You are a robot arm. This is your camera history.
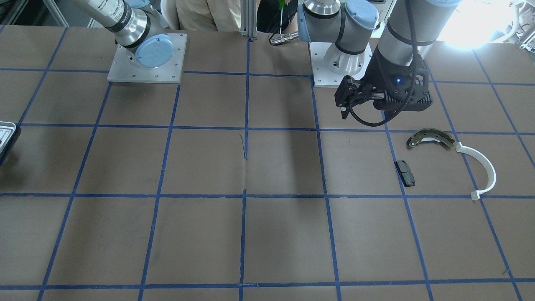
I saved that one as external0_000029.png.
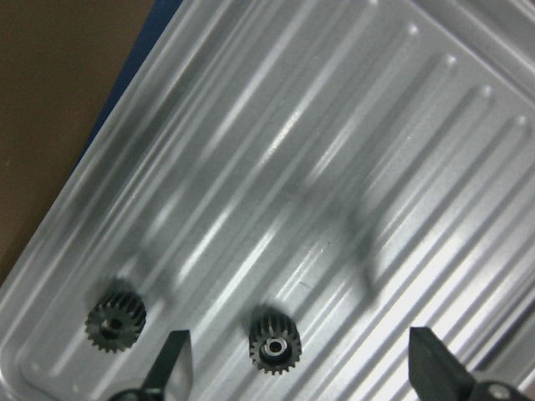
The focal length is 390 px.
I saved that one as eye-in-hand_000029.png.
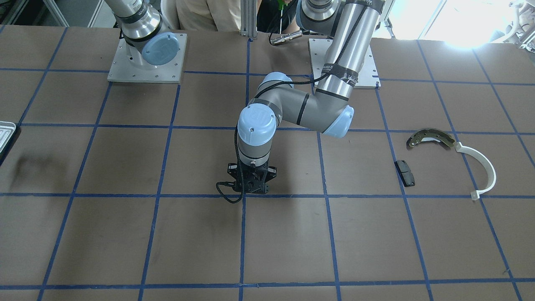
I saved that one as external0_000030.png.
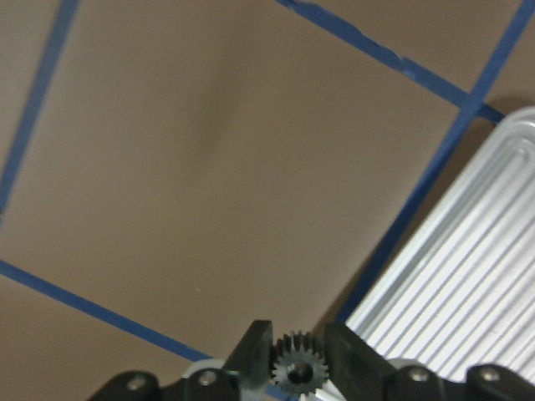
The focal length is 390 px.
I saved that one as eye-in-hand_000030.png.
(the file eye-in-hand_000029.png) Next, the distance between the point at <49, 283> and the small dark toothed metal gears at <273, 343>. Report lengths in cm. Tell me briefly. Somewhere around 9.6 cm.
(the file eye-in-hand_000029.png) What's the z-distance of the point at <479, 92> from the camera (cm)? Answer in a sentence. I'd say 15.3 cm.
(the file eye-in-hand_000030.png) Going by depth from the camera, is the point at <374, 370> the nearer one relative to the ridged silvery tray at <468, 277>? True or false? True.
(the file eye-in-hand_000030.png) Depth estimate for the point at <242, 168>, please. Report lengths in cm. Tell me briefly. 25.2 cm, roughly.
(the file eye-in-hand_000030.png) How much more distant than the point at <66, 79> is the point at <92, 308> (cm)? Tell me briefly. 3.7 cm behind.
